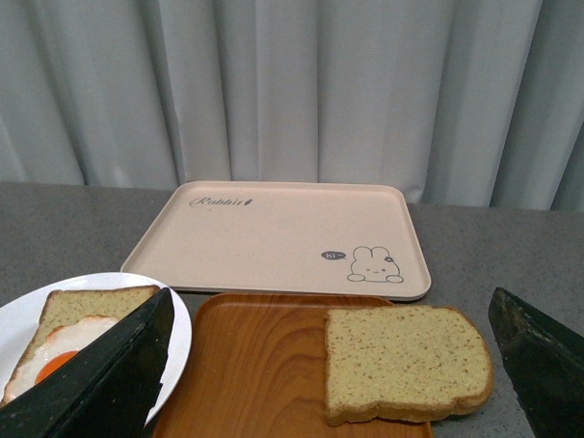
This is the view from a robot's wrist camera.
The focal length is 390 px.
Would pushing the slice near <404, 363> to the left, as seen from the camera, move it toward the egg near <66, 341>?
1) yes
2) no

1) yes

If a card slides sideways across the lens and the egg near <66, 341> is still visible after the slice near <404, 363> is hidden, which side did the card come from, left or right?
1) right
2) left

1) right

